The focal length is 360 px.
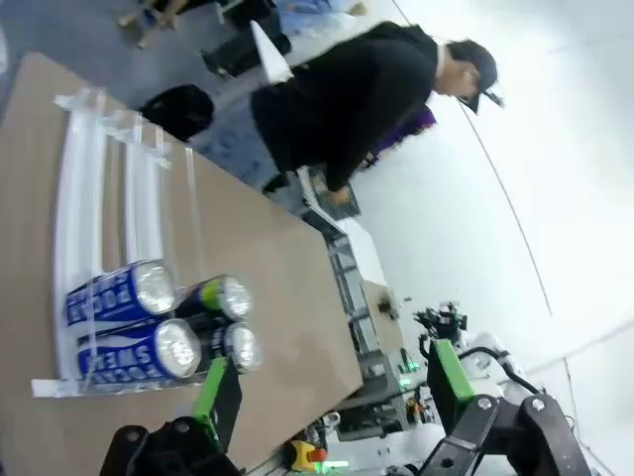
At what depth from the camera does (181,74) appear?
2.349 meters

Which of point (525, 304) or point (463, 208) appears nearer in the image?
point (525, 304)

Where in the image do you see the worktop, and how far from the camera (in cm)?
(268, 288), 81.6 cm

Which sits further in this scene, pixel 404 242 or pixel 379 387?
pixel 404 242

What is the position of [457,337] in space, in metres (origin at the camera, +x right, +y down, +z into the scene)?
(0.424, 0.259, 1.070)

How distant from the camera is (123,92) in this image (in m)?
1.682

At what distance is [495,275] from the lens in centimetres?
419.2

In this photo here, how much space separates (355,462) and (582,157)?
14.841 feet

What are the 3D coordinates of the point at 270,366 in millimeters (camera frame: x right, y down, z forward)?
(-108, 223, 697)

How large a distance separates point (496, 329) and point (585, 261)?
4.753 ft

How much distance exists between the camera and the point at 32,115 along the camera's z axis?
312 mm

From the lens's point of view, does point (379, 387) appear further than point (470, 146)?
No

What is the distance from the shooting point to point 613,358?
3.216 metres

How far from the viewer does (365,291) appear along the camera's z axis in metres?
3.024

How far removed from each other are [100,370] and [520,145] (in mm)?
5040

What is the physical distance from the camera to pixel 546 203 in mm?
3946

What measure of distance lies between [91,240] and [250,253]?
16.82 inches

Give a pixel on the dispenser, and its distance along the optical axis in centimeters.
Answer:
(80, 189), 37.3 centimeters

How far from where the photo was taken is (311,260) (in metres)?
1.186
